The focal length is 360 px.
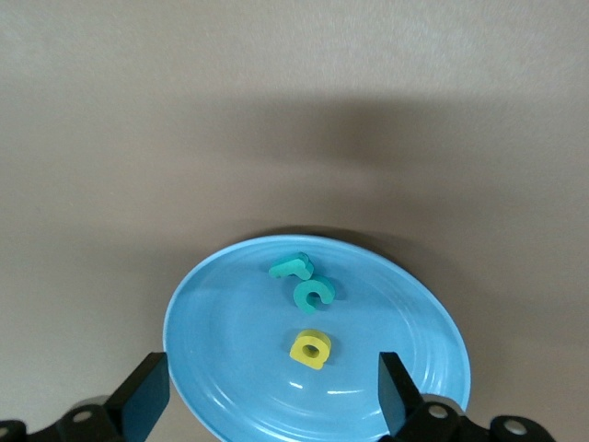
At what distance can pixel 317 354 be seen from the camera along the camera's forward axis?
0.236m

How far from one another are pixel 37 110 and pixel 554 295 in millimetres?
333

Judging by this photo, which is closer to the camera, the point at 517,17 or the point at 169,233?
the point at 517,17

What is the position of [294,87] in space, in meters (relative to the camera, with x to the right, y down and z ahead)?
(-0.001, -0.073, 0.189)

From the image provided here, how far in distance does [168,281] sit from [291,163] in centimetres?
12.6

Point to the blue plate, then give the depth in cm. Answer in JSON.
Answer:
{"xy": [239, 368], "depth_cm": 26.0}

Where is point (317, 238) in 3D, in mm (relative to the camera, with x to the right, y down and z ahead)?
(11, 7, 190)

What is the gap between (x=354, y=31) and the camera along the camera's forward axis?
0.174 m

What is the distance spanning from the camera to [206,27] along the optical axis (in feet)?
0.613

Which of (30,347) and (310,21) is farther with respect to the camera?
(30,347)

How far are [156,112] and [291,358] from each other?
7.18 inches

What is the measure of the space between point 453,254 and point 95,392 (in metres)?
0.323

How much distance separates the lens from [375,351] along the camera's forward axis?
9.19 inches

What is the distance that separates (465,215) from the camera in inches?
7.71

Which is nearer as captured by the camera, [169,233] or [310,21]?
[310,21]

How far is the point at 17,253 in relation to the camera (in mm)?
274

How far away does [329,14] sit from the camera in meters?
0.174

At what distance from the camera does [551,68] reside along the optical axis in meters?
0.164
